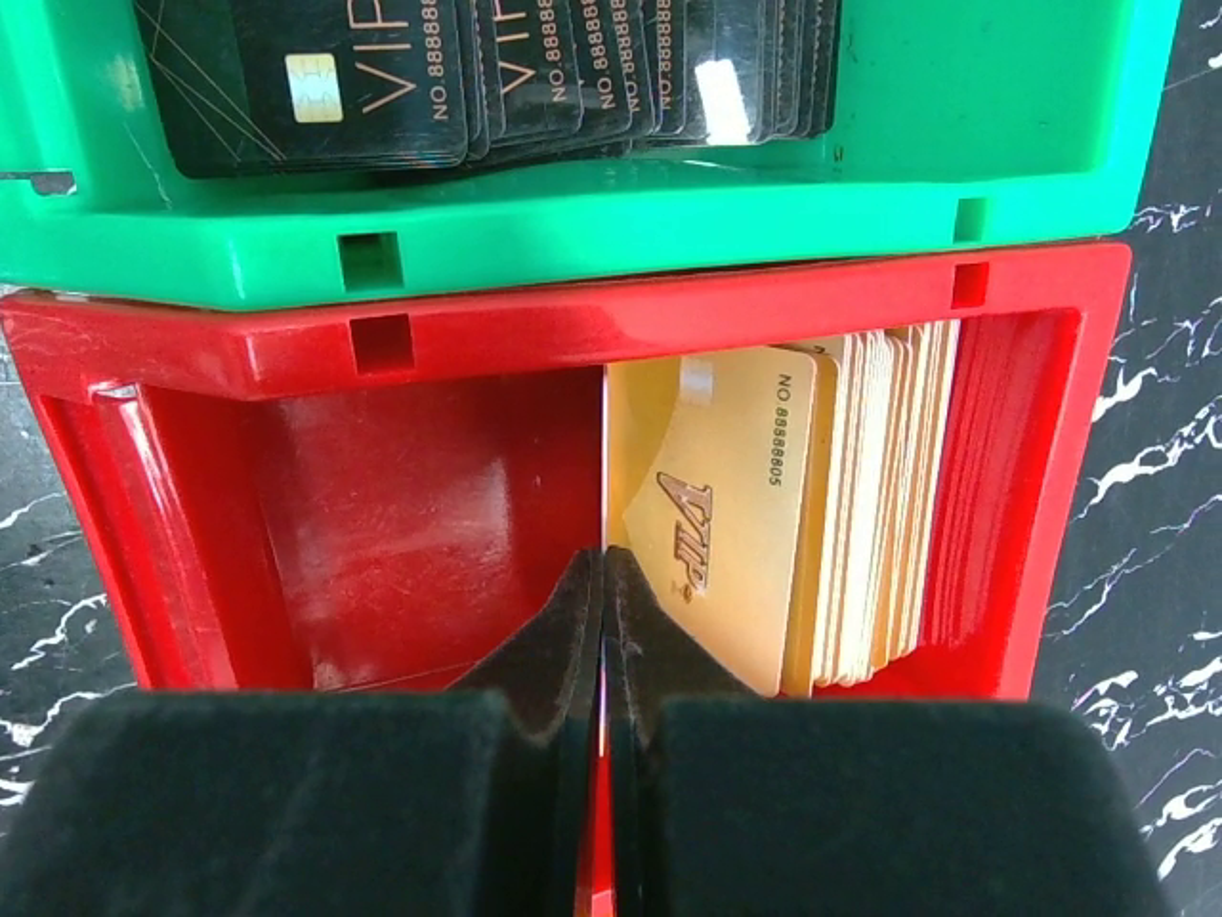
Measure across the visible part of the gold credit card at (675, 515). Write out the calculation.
Actual size ≈ 4.4 cm
Opposite edges: (608, 511), (799, 523)
Size in pixels = √((799 − 608)² + (523 − 511)²) = 191 px
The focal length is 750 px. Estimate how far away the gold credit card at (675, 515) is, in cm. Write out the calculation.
Distance from the camera = focal length × actual size ÷ size in pixels = 750 × 4.4 ÷ 191 = 17.3 cm
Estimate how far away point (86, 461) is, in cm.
12.5
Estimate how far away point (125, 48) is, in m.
0.119
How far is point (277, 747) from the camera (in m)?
0.032
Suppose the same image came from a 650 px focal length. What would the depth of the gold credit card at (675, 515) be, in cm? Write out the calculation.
Distance from the camera = focal length × actual size ÷ size in pixels = 650 × 4.4 ÷ 191 = 15.0 cm
